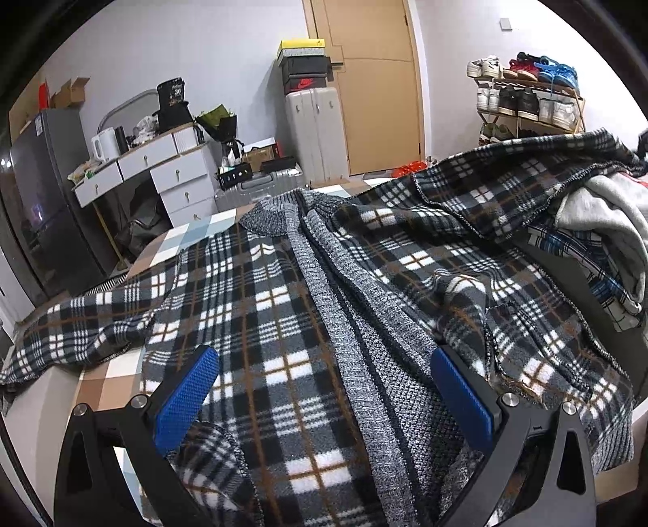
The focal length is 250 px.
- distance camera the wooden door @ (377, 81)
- The wooden door @ (377, 81) sits about 146.1 cm away.
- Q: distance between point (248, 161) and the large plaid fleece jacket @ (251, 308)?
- Roughly 107.9 cm in a straight line.
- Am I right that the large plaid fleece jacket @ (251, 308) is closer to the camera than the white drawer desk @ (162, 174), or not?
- yes
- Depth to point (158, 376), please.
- Roughly 19.1 cm.
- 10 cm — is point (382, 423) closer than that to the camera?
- no
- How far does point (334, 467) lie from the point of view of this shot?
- It's 13.2 cm away.
